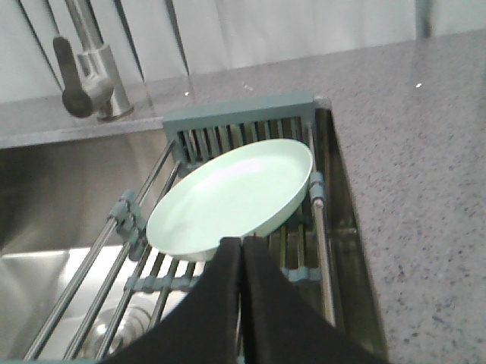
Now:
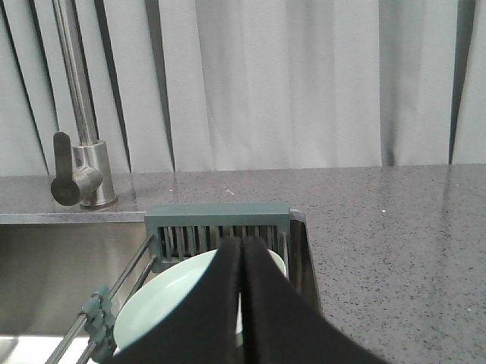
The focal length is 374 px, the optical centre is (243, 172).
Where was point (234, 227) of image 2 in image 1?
[255, 123]
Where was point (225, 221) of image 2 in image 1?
[245, 118]
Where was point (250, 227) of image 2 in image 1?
[272, 121]
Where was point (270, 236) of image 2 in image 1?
[294, 129]
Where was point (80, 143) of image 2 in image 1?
[84, 49]
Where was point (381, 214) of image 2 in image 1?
[416, 88]
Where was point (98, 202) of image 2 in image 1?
[114, 113]
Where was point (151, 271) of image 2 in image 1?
[178, 176]
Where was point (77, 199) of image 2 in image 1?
[91, 110]
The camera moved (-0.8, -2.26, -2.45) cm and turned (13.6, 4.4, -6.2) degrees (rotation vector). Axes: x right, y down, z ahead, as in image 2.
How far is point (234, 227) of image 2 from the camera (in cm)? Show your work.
Match in image 1: (255, 123)
Lens distortion: small
With the camera's turn undone = (255, 123) rotated by (-13.6, -4.4, 6.2) degrees = (227, 212)
Shift in y = 212 - 227 = -15 px
Pixels from centre = 212 - 172 = 40 px
Depth = (focal length × move down - pixels from centre × move ahead) / shift = (374 × (-2.26) - 40 × (-2.45)) / (-15) = (-845.24 - (-98)) / (-15) = -747.24 / (-15) = 49.8 cm
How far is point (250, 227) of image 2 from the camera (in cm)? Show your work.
Match in image 1: (272, 121)
Lens distortion: small
With the camera's turn undone = (272, 121) rotated by (-13.6, -4.4, 6.2) degrees = (244, 212)
Shift in y = 212 - 227 = -15 px
Pixels from centre = 212 - 172 = 40 px
Depth = (focal length × move down - pixels from centre × move ahead) / shift = (374 × (-2.26) - 40 × (-2.45)) / (-15) = (-845.24 - (-98)) / (-15) = -747.24 / (-15) = 49.8 cm
